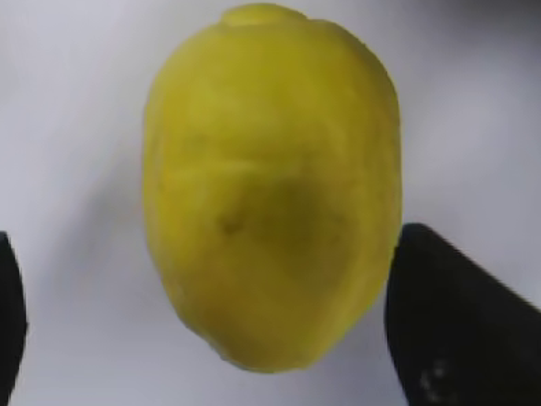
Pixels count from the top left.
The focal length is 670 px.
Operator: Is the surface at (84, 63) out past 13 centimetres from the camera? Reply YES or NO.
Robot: YES
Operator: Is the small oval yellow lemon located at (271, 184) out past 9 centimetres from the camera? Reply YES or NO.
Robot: YES
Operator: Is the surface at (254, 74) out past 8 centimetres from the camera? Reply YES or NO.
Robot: YES
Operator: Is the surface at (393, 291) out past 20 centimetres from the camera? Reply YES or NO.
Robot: NO
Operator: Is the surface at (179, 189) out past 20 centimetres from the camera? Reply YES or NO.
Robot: NO
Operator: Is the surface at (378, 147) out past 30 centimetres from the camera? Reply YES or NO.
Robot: NO
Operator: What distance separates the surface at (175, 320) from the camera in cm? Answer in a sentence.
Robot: The camera is separated from the surface at (175, 320) by 20.1 centimetres.
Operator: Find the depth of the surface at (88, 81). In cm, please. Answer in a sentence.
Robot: Looking through the camera, the surface at (88, 81) is about 17.7 centimetres away.
